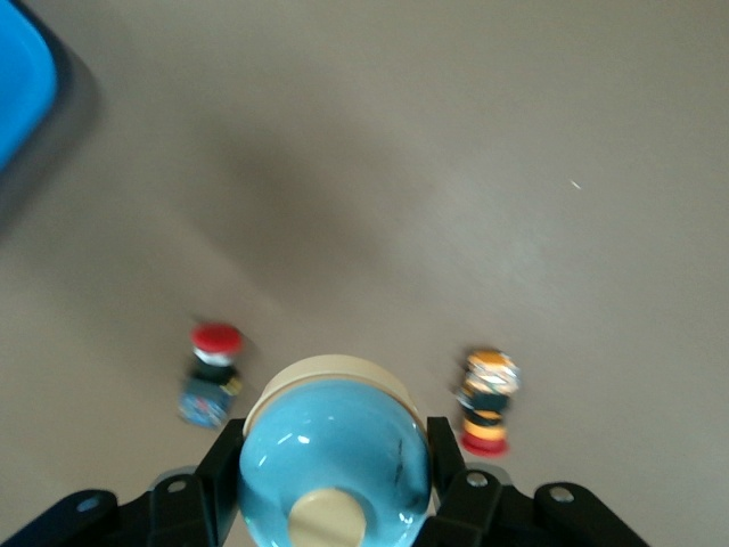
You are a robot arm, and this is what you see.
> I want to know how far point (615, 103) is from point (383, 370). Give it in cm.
approx 28.1 cm
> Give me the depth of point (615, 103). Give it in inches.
That's 12.2 in.
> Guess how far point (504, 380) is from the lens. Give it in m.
It's 0.336 m away.
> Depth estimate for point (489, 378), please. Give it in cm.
Approximately 33.6 cm.
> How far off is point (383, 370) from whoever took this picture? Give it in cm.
I'd estimate 14.9 cm.
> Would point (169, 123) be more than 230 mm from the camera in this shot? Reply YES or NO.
YES
